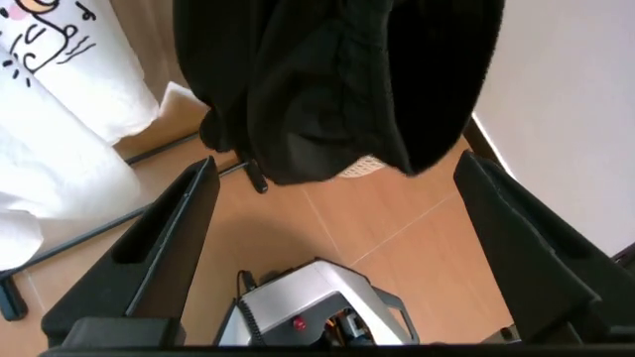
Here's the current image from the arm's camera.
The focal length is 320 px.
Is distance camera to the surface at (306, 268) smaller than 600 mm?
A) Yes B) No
B
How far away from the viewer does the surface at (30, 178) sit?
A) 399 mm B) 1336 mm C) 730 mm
A
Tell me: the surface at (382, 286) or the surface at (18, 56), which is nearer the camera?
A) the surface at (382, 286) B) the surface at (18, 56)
B
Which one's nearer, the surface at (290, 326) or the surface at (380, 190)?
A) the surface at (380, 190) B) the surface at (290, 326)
B
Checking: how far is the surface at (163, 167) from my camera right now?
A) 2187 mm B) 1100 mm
B
